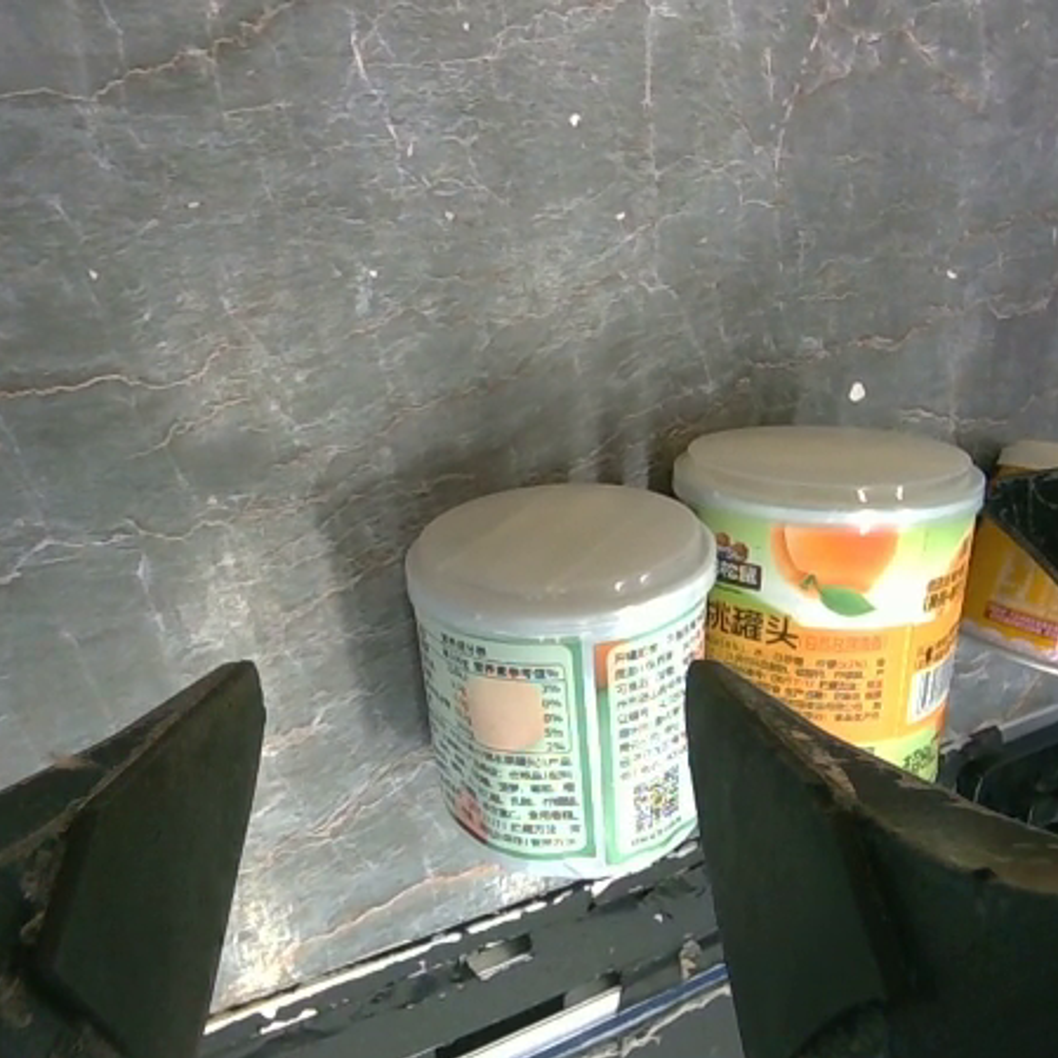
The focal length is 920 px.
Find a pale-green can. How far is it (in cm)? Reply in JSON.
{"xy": [559, 684], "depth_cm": 18.3}
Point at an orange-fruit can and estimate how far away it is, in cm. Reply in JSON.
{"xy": [842, 590], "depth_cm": 21.2}
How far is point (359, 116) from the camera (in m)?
0.19
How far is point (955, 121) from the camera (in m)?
0.29
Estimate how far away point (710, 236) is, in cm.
24.8
